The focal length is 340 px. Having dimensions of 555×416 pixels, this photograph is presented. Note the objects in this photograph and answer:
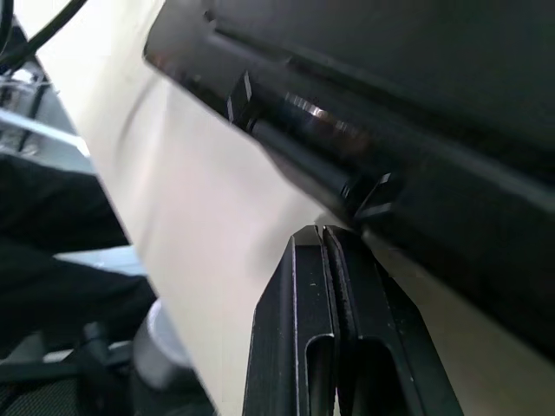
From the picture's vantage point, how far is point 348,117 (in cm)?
7.0

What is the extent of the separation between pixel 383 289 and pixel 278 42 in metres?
0.062

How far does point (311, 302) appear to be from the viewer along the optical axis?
6.2cm

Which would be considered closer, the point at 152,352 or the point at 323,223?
the point at 323,223

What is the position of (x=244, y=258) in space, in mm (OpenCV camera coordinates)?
(-10, 17, 117)

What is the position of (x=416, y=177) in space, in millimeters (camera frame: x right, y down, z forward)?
(27, -6, 63)

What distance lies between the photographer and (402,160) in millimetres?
64

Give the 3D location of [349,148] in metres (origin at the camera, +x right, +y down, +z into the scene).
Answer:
(0.015, -0.012, 0.070)

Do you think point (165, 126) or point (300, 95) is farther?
point (165, 126)

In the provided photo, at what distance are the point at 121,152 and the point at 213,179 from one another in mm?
82

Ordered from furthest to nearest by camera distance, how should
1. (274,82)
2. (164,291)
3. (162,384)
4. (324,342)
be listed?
(162,384)
(164,291)
(274,82)
(324,342)

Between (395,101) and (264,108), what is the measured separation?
0.029 m

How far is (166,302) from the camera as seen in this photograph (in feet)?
0.452

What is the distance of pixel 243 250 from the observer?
118 millimetres

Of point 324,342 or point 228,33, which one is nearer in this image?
point 324,342

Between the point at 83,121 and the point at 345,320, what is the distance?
230 millimetres

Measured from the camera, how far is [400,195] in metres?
0.064

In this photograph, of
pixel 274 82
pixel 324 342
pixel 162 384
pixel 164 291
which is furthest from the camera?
pixel 162 384

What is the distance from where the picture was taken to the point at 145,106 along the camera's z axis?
18.0 cm

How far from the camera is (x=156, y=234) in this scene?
15.2 centimetres

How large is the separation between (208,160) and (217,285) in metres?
0.050

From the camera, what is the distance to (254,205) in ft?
0.389

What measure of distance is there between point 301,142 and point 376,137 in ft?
0.053
